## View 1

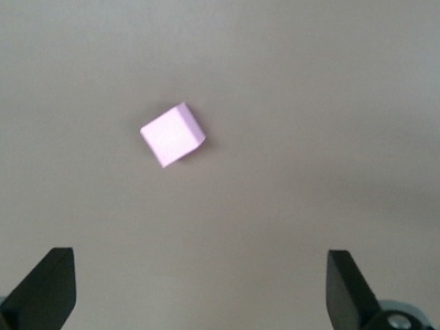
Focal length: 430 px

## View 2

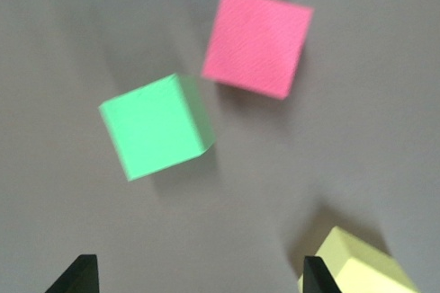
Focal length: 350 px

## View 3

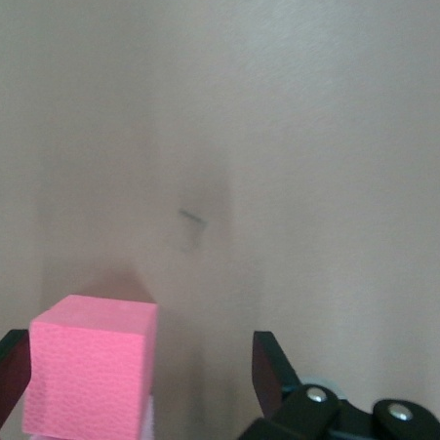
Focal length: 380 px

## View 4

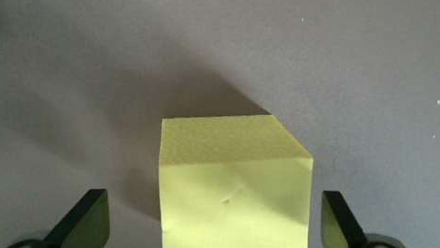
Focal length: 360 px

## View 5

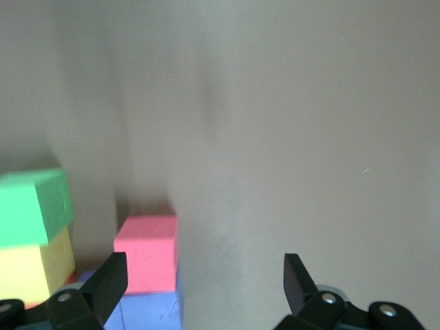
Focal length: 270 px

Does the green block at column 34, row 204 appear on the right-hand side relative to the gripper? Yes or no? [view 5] no
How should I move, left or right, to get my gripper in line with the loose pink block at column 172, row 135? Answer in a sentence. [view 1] With respect to the fingers, the loose pink block at column 172, row 135 is located on the left.
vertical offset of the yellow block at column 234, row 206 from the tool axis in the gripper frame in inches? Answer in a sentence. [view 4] In the gripper's frame, the yellow block at column 234, row 206's up/down displacement from the approach line is 0.5 inches up.
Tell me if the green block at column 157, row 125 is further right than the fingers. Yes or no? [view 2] no
